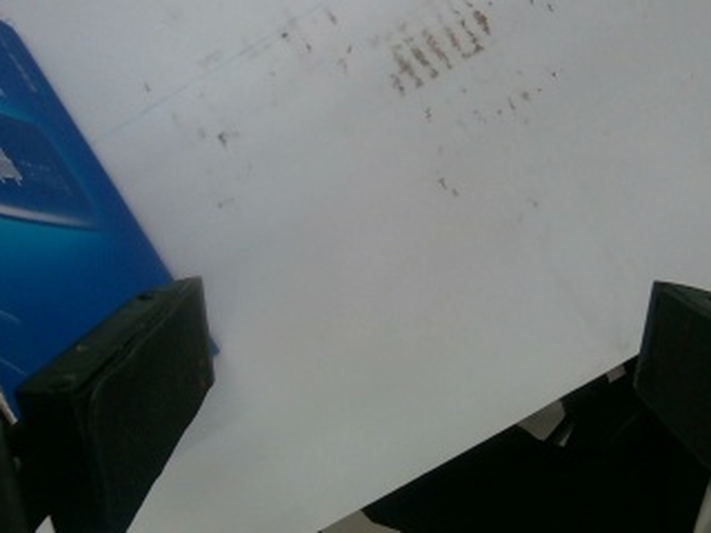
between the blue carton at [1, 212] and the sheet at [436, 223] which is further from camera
The sheet
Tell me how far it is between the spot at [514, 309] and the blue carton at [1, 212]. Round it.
0.28 m
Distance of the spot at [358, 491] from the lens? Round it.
0.32 m
